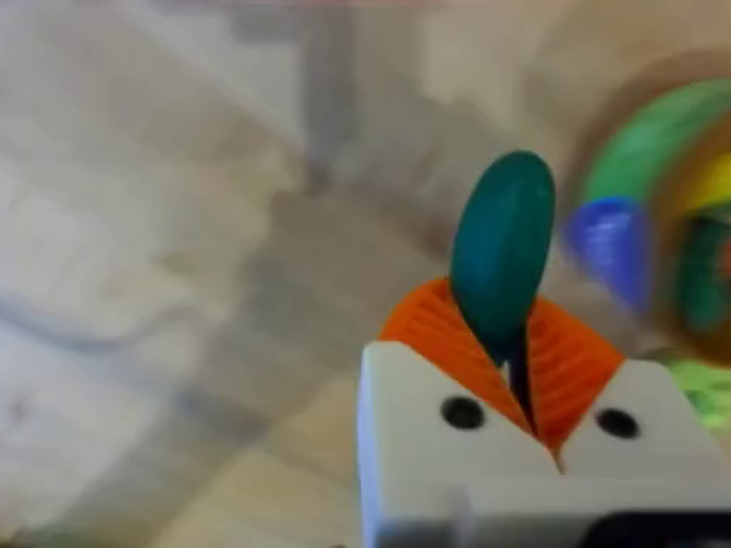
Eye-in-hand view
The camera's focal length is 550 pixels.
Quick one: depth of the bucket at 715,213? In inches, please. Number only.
10.3
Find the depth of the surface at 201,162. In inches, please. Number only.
10.8
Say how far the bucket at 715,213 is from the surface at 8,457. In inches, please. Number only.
15.4
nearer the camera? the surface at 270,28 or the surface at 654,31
surface at 270,28
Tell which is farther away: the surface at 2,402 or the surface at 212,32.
surface at 2,402
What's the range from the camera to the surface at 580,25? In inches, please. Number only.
11.4
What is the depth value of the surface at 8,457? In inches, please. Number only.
12.1
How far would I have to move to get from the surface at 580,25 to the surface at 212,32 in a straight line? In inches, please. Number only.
7.3
